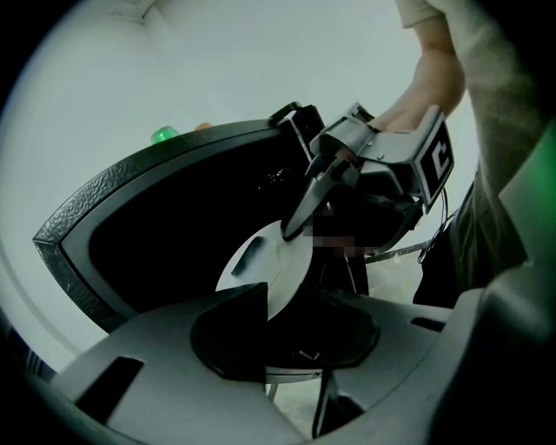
What distance is pixel column 320, row 215 from the camera at? Reply in plain English.
5.5 inches or so.
How far does the camera sit from pixel column 297, row 231? Reply in plain English.
5.5 inches or so.
Where along the depth axis is pixel column 228, row 115, counting from the camera? Reply in plain English.
Its depth is about 20.5 inches.
For this image, determine the depth of pixel column 315, row 237. Reply in plain English.
It's about 5.4 inches away.
how much deeper in the frame is pixel column 217, row 112 than pixel column 174, row 119
Reply in plain English.
Around 4.5 inches deeper.
Depth to pixel column 307, row 163, please. Reply in plain English.
10.5 inches, roughly.
how far is pixel column 174, row 119 from pixel column 228, row 115 in real life
Reply in plain English.
Around 10.3 inches.
Judging from the image, how far is pixel column 307, row 163 from pixel column 217, row 112? Reply in plain English.
Roughly 24.7 inches in a straight line.
